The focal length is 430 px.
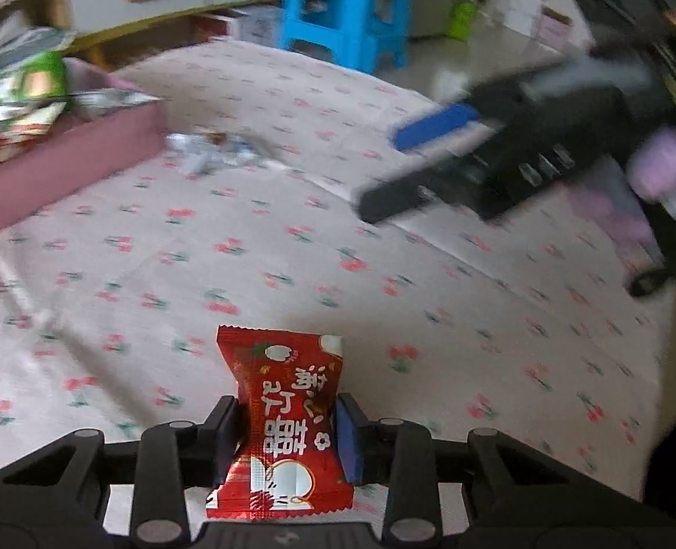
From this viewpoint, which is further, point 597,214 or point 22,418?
point 597,214

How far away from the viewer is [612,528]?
5.3cm

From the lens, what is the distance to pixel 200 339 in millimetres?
188

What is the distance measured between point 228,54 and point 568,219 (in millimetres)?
405

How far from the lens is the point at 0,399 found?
0.466 feet

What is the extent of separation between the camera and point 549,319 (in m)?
0.231

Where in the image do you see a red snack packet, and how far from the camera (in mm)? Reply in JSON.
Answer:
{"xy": [285, 421], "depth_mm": 131}

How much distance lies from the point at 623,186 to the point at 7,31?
1.240 metres

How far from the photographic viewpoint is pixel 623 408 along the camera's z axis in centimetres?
19.2

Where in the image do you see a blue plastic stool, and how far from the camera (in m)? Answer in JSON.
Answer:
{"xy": [346, 5], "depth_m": 1.161}

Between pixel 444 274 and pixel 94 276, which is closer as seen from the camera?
pixel 94 276

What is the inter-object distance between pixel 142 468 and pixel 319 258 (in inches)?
6.90

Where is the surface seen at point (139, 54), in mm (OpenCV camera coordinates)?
(-641, -764, 1209)

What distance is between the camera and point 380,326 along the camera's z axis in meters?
0.211

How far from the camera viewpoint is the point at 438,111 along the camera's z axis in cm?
25.1

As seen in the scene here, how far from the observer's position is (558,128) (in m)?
0.139

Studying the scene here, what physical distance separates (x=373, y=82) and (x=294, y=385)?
0.370 meters

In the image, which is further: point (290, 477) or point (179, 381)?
point (179, 381)

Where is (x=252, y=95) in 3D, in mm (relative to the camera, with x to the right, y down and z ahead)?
(-78, -174, 386)
